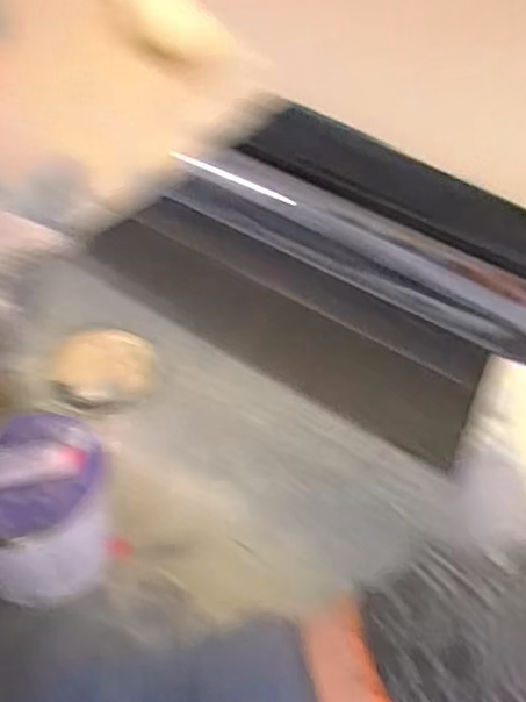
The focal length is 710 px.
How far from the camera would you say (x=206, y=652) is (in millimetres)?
278

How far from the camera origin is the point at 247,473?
2.791 feet

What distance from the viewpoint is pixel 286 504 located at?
0.826m

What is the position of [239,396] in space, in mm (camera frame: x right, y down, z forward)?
(-31, 60, 937)

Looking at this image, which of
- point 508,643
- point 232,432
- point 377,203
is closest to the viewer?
point 508,643

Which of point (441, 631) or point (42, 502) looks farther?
point (42, 502)

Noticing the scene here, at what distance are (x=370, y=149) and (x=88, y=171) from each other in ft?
0.717

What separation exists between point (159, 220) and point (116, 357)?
38.7cm

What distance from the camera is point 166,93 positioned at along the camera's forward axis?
215 millimetres

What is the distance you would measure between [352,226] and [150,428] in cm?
49.1

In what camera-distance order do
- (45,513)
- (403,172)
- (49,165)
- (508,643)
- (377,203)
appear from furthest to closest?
(45,513) → (377,203) → (403,172) → (49,165) → (508,643)

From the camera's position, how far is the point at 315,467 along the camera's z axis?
2.831ft

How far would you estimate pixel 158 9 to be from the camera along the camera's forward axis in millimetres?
201

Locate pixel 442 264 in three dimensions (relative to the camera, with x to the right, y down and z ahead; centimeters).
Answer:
(11.7, -5.6, 46.5)

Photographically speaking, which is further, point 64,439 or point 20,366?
point 20,366

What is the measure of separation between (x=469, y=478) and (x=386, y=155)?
0.217 m

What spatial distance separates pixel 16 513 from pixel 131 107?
0.543m

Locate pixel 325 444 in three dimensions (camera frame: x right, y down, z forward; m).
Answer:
(0.078, 0.116, 0.890)

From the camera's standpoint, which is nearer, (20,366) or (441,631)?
(441,631)

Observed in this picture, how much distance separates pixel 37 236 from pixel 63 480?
471 mm

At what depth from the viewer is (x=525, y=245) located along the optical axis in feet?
1.302

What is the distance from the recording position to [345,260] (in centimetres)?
50.8

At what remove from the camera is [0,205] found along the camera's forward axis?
252mm
